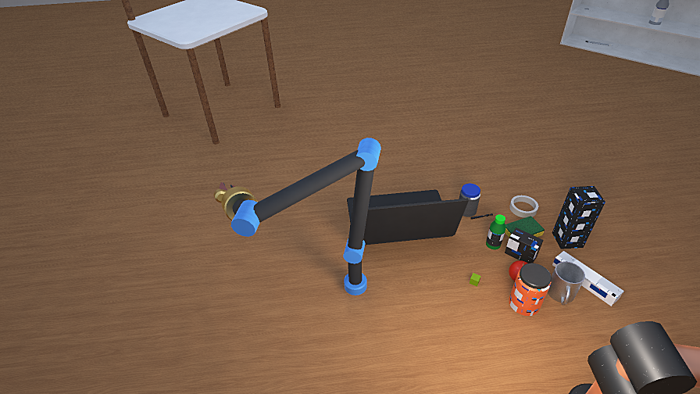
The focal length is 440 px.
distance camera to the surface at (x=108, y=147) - 6.4 feet.
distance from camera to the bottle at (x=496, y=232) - 4.5 feet.
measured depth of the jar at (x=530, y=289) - 3.8 feet.
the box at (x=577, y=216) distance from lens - 4.4 feet.
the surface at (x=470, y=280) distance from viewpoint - 4.4 feet.
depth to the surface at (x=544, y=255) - 4.6 feet.
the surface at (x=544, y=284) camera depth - 3.8 feet.
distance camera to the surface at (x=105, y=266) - 4.7 feet.
